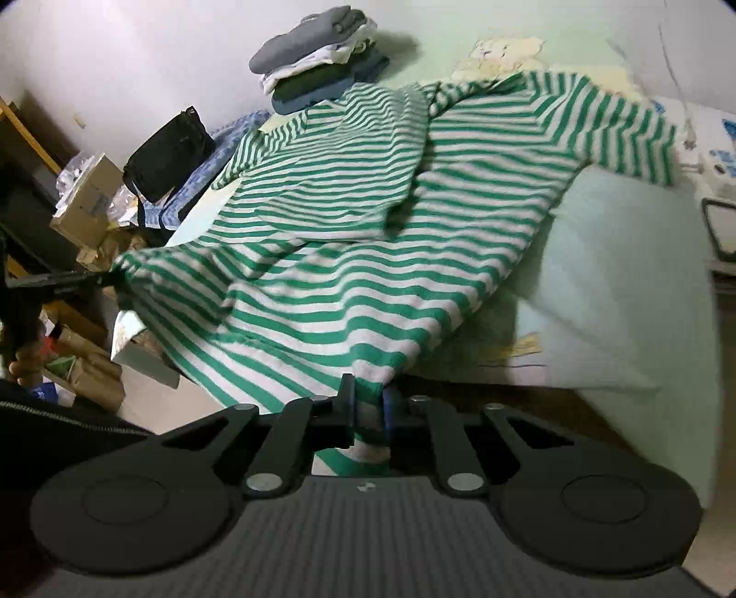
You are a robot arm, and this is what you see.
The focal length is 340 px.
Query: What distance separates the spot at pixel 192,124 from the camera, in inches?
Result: Maybe 29.5in.
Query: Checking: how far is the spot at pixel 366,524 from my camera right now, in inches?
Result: Close to 1.8in.
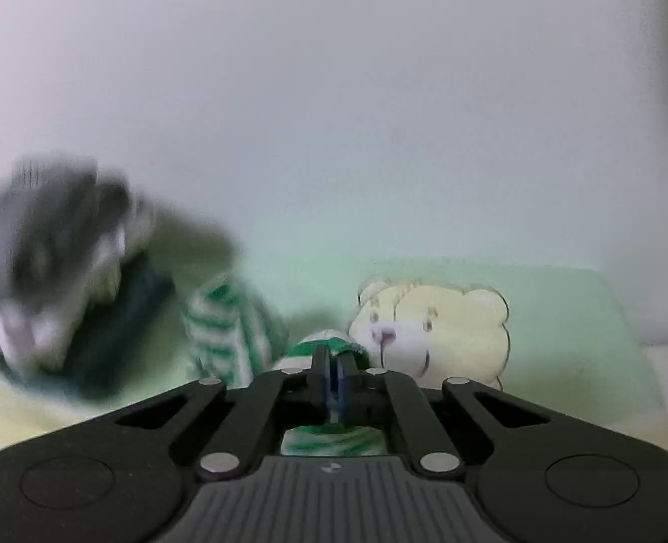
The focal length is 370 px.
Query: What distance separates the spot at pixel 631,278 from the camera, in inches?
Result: Maybe 15.2in.
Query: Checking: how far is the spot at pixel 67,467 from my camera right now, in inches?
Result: Close to 1.8in.
